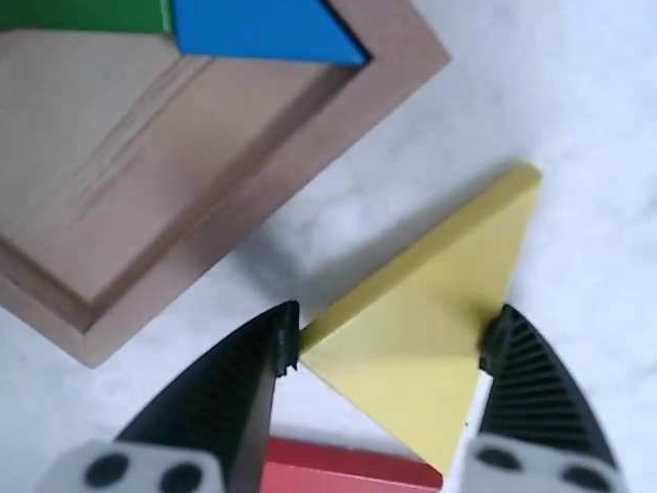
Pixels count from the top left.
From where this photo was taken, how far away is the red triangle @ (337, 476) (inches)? 5.7
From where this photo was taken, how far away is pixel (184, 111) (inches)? 3.8
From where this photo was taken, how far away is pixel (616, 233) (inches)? 4.1
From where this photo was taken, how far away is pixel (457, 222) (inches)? 4.0
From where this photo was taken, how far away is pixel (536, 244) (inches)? 4.2
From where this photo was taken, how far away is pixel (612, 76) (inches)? 3.5
